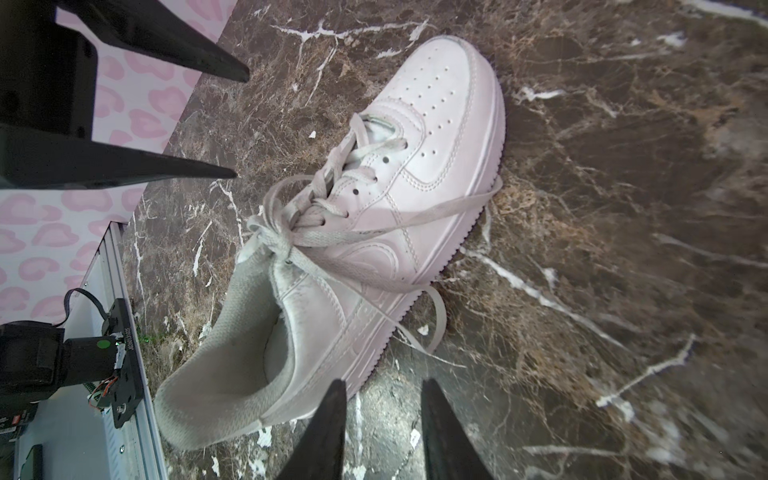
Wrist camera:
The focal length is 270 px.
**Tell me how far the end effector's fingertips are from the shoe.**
About 0.074 metres

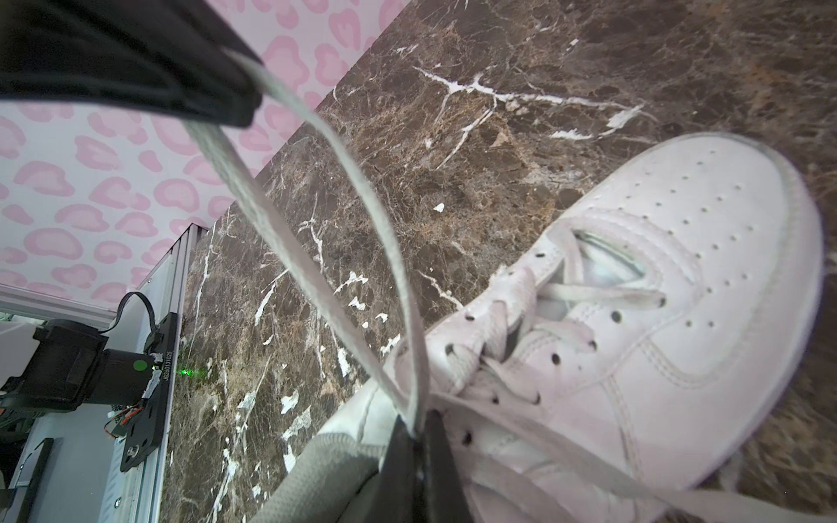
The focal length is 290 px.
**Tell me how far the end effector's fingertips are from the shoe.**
About 0.070 metres

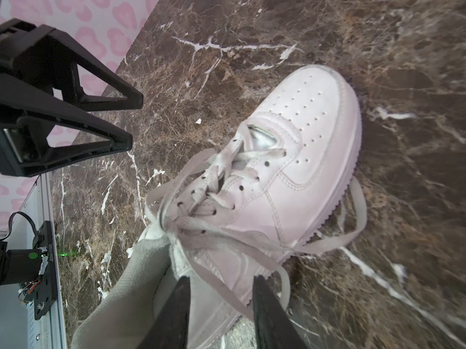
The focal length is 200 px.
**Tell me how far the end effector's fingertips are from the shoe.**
About 0.045 metres

